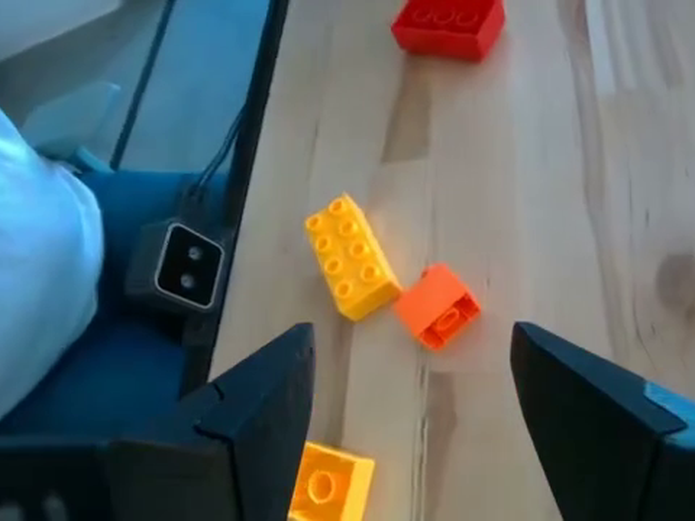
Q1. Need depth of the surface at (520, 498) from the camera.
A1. roughly 19.1 centimetres

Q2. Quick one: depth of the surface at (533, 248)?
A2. roughly 23.0 centimetres

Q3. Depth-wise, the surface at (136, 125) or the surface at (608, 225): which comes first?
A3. the surface at (608, 225)

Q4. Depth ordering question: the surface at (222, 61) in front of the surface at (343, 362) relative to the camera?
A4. no

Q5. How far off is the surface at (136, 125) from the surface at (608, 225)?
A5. roughly 217.6 centimetres

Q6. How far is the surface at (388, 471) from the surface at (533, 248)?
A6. roughly 12.9 centimetres

